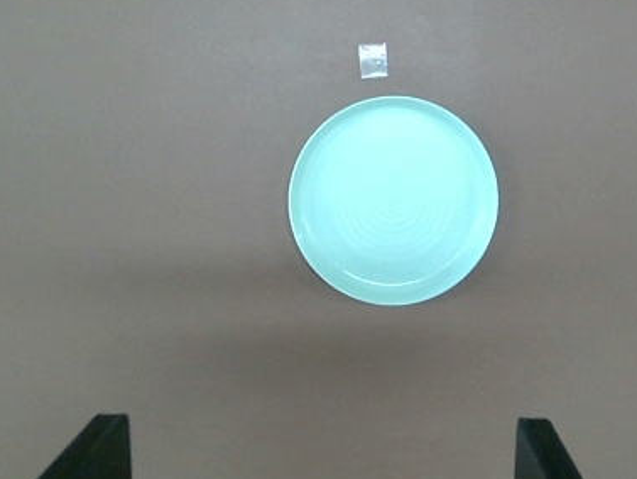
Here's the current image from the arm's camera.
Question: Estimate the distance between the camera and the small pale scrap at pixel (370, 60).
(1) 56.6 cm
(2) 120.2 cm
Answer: (1)

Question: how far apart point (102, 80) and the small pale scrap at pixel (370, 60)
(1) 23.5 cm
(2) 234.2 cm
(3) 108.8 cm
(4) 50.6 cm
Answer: (1)

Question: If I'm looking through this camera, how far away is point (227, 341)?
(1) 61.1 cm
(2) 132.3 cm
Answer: (1)

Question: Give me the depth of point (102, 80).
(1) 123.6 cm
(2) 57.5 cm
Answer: (2)

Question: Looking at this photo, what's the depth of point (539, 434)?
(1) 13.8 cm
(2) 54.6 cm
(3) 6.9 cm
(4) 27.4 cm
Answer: (1)

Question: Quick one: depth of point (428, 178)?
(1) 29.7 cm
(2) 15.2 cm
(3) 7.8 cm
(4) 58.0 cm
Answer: (4)

